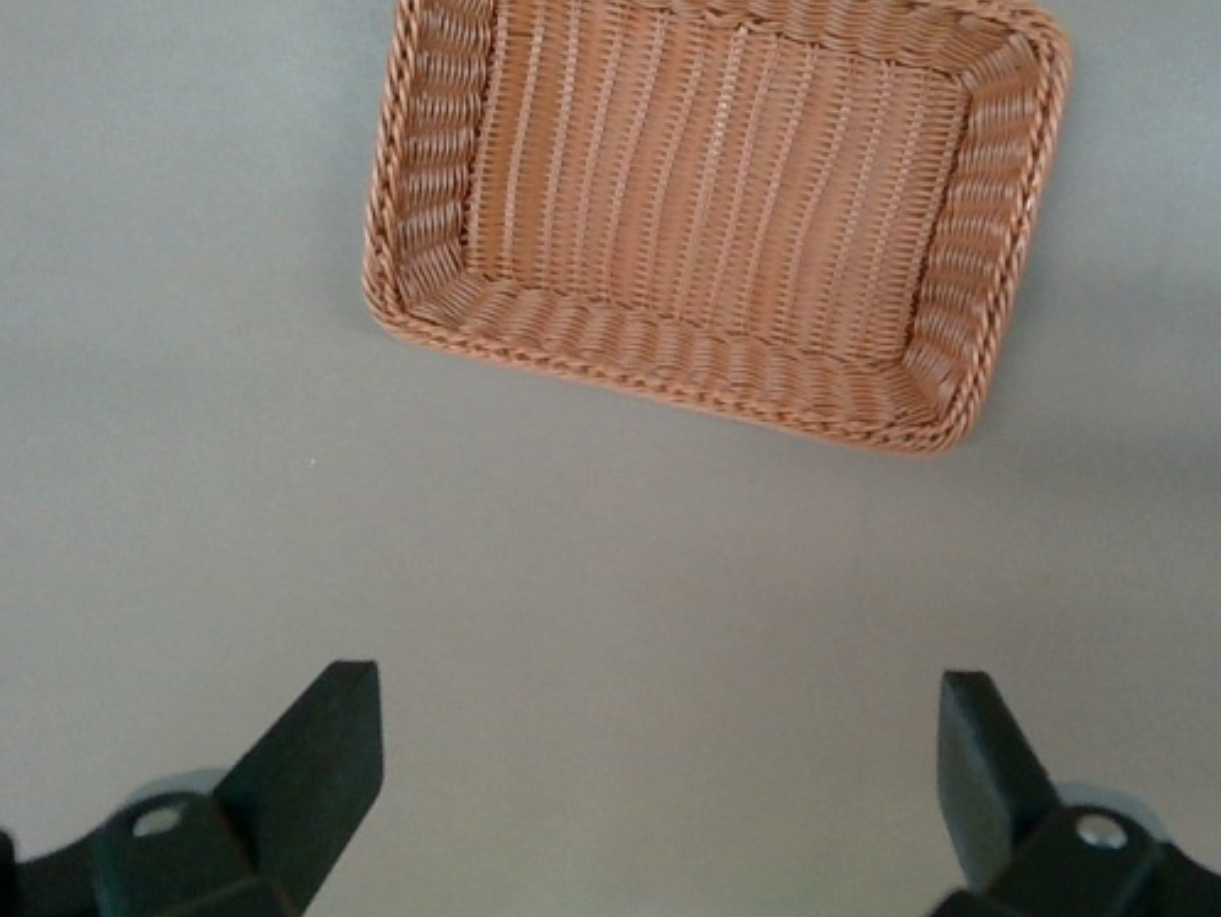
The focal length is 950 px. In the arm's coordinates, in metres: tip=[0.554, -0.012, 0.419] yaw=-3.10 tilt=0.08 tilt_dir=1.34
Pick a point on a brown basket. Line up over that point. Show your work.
Brown basket: at (709, 167)
Going straight down, the gripper lands at: (718, 358)
Offset right in the picture ~ -0.002 m
Offset up in the picture ~ 0.109 m
Picture right, in the arm's axes = (cos(yaw), sin(yaw)) = (cos(-3.10), sin(-3.10)) = (-0.999, -0.042)
Picture up, in the arm's axes = (-sin(yaw), cos(yaw)) = (0.042, -0.999)
Move = offset right * picture right + offset up * picture up = -0.002 * (-0.999, -0.042) + 0.109 * (0.042, -0.999) = (0.007, -0.109) m
New position = tip + move = (0.554, -0.012) + (0.007, -0.109) = (0.561, -0.121) m
Length of the move = sqrt(0.007**2 + (-0.109)**2) = 0.109 m
Lined up already (within 0.02 m)? 0.109 >= 0.02, so no
